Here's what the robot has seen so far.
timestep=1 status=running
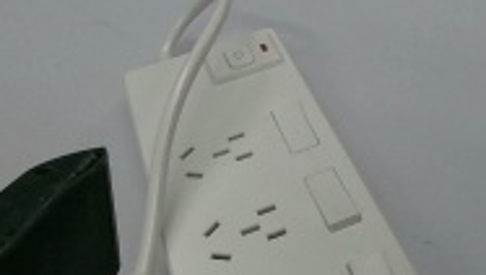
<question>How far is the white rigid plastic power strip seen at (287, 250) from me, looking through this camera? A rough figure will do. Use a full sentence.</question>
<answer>In this image, the depth of the white rigid plastic power strip seen at (287, 250) is roughly 218 mm.</answer>
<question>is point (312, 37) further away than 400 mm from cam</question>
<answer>no</answer>
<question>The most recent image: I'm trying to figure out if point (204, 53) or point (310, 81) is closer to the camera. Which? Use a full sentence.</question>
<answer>Of point (310, 81) and point (204, 53), the one nearer the lens is point (204, 53).</answer>
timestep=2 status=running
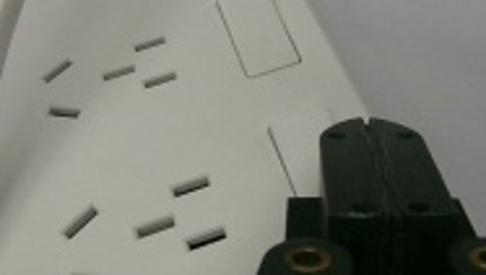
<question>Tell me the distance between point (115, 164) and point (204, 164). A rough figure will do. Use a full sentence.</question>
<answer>The distance of point (115, 164) from point (204, 164) is about 19 mm.</answer>
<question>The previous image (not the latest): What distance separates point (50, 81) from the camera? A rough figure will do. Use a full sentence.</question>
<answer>Judging by eye, point (50, 81) is 351 mm from the camera.</answer>
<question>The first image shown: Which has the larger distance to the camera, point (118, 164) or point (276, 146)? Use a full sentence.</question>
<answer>When point (118, 164) and point (276, 146) are compared by camera distance, the farther is point (118, 164).</answer>
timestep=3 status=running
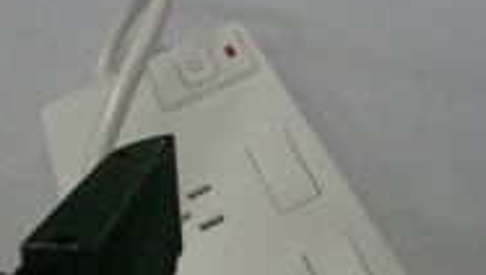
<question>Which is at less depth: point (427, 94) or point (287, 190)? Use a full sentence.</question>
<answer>Between point (427, 94) and point (287, 190), the one that comes first in depth is point (287, 190).</answer>
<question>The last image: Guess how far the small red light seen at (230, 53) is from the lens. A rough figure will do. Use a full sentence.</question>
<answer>The camera depth at the small red light seen at (230, 53) is 214 mm.</answer>
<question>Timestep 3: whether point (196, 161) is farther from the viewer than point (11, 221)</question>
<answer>no</answer>
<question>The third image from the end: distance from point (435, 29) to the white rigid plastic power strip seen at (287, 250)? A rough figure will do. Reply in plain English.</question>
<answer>Straight-line distance, point (435, 29) to the white rigid plastic power strip seen at (287, 250): 179 mm.</answer>
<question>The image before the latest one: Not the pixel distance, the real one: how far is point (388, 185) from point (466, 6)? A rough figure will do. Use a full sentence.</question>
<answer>The segment joining point (388, 185) and point (466, 6) has a length of 112 mm.</answer>
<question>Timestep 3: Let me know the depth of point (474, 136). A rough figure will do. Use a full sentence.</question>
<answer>Judging by eye, point (474, 136) is 196 mm from the camera.</answer>
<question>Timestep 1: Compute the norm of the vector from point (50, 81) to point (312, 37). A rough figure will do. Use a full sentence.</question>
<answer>Point (312, 37) lies at a distance from point (50, 81) of about 158 mm.</answer>
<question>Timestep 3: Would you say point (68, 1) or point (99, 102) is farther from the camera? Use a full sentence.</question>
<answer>Seen from the camera, of point (68, 1) and point (99, 102) the further one is point (68, 1).</answer>
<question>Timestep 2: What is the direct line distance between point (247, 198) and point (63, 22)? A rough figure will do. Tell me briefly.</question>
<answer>Straight-line distance, point (247, 198) to point (63, 22): 75 mm.</answer>
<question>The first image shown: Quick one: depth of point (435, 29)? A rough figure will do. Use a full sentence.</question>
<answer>Judging by eye, point (435, 29) is 323 mm from the camera.</answer>
